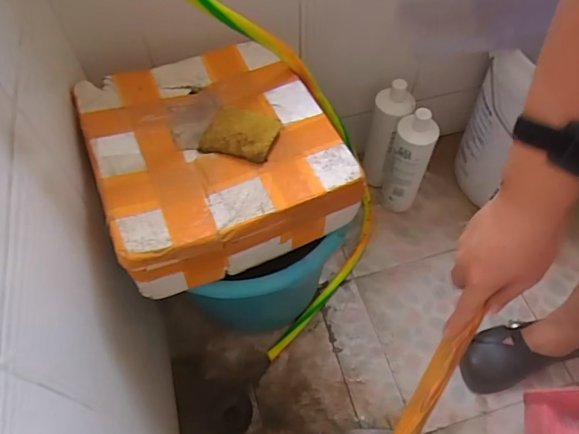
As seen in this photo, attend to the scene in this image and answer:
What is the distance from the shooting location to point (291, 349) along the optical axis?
0.847 meters

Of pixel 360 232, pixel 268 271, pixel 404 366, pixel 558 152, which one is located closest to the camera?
pixel 558 152

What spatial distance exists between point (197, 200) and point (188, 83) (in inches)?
8.01

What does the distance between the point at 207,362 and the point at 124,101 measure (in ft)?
1.607

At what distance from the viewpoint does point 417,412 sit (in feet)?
1.535

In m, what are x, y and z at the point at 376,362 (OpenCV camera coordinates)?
(0.158, 0.264, 0.817)

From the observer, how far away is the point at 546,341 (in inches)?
29.76

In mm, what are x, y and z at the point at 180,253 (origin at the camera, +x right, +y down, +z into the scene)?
(-118, 39, 487)

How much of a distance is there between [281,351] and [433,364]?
0.422 m

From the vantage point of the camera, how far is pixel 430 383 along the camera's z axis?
45.9cm

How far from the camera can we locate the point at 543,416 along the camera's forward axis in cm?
57.5

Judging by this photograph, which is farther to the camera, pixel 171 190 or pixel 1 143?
pixel 171 190

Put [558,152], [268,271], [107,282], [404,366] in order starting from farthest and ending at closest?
[404,366] → [268,271] → [107,282] → [558,152]

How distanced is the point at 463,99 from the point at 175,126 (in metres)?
0.696

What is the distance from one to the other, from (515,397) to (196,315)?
0.587 m

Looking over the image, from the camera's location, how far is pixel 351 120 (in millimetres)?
962

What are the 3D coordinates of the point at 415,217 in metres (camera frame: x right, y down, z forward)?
(0.274, 0.002, 0.976)

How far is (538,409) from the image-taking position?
22.98 inches

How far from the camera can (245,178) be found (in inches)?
21.21

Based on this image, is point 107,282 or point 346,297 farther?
point 346,297

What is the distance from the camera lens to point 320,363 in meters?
0.829

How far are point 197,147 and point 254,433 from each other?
0.509m
